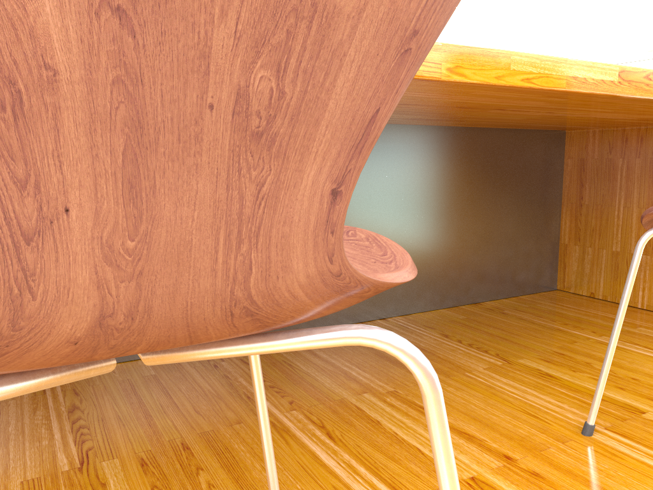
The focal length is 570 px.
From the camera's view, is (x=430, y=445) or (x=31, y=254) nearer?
(x=31, y=254)

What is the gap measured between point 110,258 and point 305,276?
0.09 m

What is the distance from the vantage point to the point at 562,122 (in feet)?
5.00

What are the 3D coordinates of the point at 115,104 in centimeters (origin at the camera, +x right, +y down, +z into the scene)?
(-8, -5, 21)

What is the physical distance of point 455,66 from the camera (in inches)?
29.4

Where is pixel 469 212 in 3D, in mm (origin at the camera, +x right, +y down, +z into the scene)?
(447, -101, 1766)

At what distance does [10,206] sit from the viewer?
205 mm

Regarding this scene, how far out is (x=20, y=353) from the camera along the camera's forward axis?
0.75 ft

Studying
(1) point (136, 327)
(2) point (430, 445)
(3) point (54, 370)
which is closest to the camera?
(1) point (136, 327)

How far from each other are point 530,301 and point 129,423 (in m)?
1.34

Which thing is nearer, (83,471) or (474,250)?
(83,471)

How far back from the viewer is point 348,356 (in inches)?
52.6

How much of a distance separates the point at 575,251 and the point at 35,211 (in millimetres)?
1980

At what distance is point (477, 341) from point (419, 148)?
572 millimetres

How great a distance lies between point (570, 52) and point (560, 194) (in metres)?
9.27

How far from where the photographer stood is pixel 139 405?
1.07 metres

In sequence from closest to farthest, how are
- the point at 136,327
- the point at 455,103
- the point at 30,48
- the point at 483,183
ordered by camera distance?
the point at 30,48 < the point at 136,327 < the point at 455,103 < the point at 483,183

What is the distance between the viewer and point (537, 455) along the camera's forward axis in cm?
88

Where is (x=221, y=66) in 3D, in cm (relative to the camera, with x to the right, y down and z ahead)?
(-4, -7, 22)

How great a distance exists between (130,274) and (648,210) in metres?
0.86

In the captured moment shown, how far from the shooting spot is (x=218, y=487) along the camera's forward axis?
80cm

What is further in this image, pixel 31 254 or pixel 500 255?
pixel 500 255

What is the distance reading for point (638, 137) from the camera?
1718 mm
